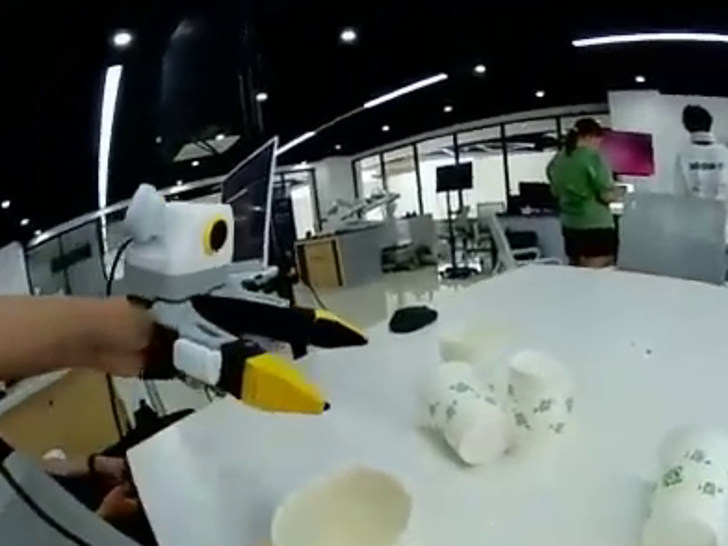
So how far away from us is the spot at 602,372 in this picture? Approximately 42.0 cm.
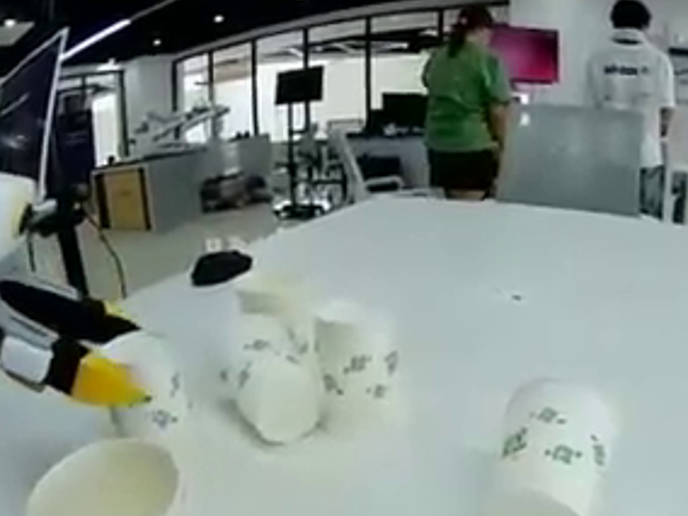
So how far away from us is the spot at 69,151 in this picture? Approximately 543.3 cm.
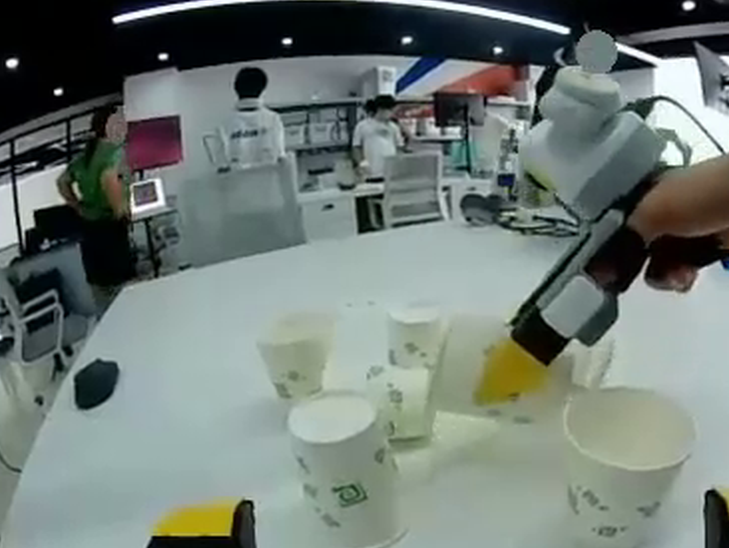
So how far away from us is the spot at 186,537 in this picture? Approximately 8.2 cm.
